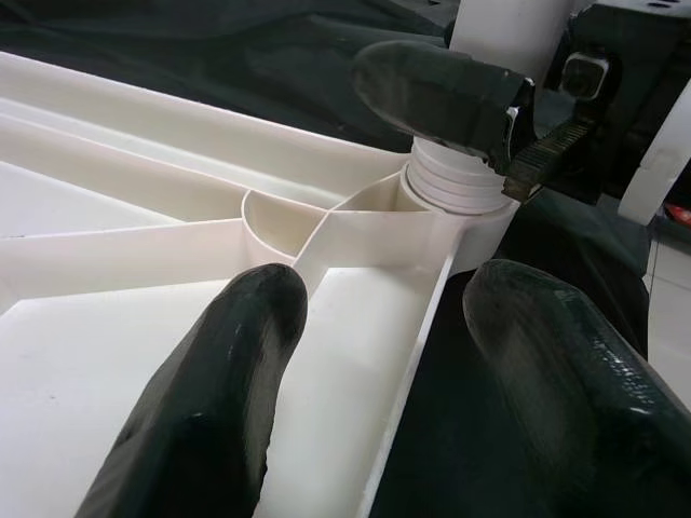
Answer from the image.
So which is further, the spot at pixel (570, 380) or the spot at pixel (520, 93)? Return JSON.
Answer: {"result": "spot at pixel (520, 93)"}
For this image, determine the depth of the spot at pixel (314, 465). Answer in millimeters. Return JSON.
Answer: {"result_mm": 127}
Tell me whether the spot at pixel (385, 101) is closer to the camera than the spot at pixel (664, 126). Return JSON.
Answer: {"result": false}
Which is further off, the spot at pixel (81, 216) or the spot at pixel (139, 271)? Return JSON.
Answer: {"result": "spot at pixel (81, 216)"}
